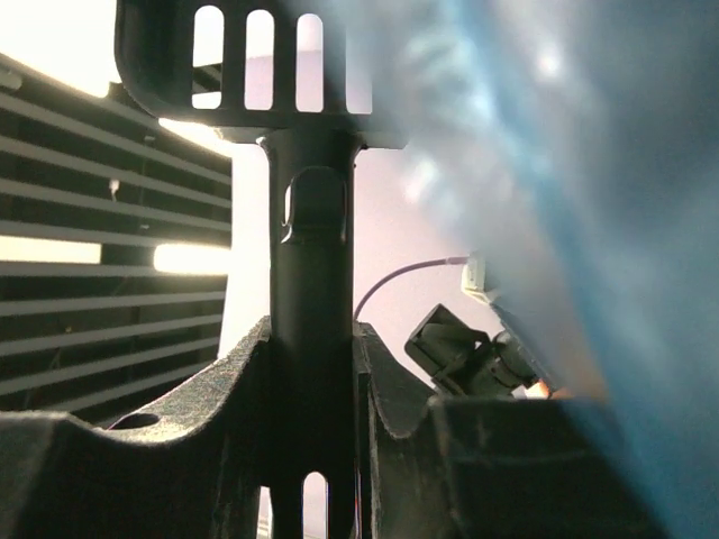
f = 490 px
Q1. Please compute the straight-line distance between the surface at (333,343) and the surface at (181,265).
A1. 284.0cm

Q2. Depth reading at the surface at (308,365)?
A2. 10.3cm

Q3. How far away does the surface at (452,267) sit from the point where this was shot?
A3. 89.8cm

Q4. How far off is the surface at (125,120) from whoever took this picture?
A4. 222.7cm

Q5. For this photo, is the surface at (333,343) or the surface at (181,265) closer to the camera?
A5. the surface at (333,343)

